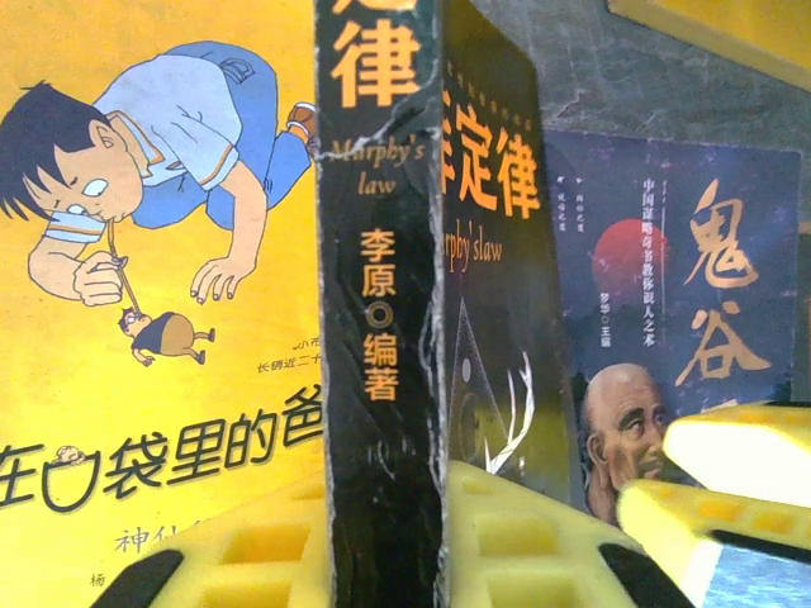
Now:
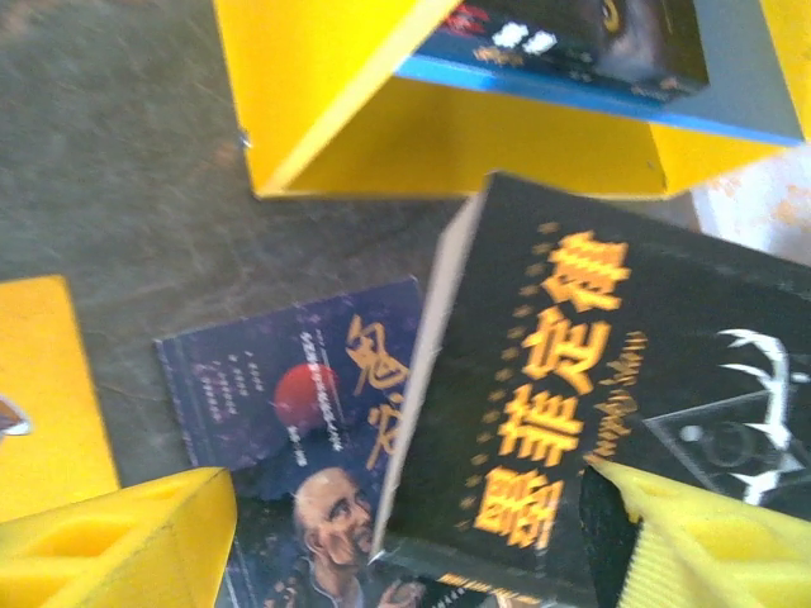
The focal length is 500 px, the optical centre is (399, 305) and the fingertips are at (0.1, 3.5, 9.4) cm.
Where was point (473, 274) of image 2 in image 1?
out of view
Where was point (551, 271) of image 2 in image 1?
out of view
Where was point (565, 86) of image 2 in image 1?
out of view
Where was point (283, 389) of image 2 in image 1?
[606, 242]
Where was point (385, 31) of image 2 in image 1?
out of view
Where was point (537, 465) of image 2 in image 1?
out of view
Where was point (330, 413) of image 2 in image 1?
[651, 294]
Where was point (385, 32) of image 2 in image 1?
out of view
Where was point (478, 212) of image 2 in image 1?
out of view
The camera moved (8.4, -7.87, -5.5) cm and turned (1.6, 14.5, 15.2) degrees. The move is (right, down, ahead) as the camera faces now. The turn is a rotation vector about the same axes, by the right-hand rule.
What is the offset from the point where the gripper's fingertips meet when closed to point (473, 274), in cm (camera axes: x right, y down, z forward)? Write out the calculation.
Same point in image 1: out of view, so can't triangulate
Depth: about 17.7 cm
Right of the camera = (x - centre x) * depth / focal length = (473 - 399) * 17.7 / 500 = 2.6 cm
Down from the camera = (y - centre y) * depth / focal length = (274 - 305) * 17.7 / 500 = -1.1 cm
From the fingertips = (right, down, depth) - fingertips = (2.6, -1.1, 17.7) - (0.1, 3.5, 9.4) = (2.5, -4.6, 8.3) cm
Is that point where the fingertips would close? no
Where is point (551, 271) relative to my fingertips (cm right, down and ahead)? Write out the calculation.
Same point in image 1: out of view, so can't triangulate
Depth: about 17.8 cm
Right of the camera = (x - centre x) * depth / focal length = (551 - 399) * 17.8 / 500 = 5.4 cm
Down from the camera = (y - centre y) * depth / focal length = (271 - 305) * 17.8 / 500 = -1.2 cm
From the fingertips = (right, down, depth) - fingertips = (5.4, -1.2, 17.8) - (0.1, 3.5, 9.4) = (5.3, -4.7, 8.4) cm
Is that point where the fingertips would close? no
